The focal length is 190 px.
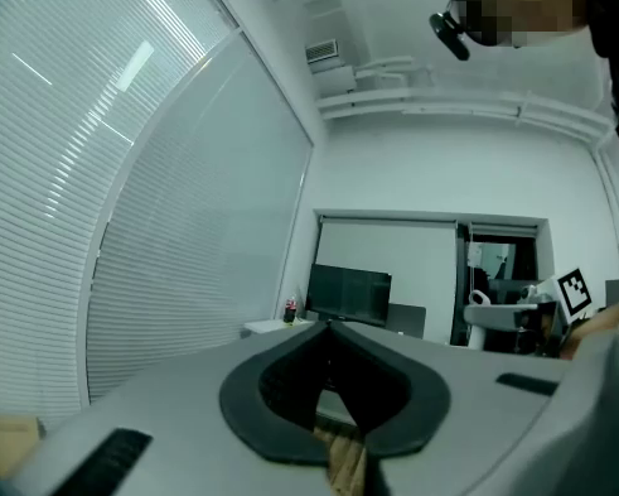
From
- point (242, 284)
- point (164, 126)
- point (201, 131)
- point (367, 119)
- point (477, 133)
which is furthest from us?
point (367, 119)

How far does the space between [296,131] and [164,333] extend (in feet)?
5.34

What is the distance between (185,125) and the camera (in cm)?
67.0

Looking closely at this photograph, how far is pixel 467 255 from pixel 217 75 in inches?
85.75

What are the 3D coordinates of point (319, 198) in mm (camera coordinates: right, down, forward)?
(95, -480, 1807)

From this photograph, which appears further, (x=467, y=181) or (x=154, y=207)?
(x=467, y=181)

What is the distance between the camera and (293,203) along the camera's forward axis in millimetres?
1528

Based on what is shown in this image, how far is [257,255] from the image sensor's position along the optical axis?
4.024 ft

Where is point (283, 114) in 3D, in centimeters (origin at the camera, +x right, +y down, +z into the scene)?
(-21.8, -100.3, 124.2)

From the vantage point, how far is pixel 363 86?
1545mm

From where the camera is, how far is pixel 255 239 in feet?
3.91

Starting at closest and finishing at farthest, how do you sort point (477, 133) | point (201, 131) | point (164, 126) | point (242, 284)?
point (164, 126), point (201, 131), point (242, 284), point (477, 133)

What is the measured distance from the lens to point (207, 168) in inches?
32.39

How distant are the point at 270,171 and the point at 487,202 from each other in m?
1.73

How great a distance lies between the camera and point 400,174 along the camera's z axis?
1521mm

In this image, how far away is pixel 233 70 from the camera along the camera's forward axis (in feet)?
2.57

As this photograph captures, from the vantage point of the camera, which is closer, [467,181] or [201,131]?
[201,131]

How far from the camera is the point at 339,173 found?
1.79m

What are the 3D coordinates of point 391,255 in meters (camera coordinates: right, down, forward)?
(0.702, 0.071, 1.540)

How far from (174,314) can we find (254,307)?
54.3cm

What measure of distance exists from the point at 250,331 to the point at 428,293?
1.36m

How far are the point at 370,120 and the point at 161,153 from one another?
80.99 inches

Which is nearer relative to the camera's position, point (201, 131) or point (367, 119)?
point (201, 131)
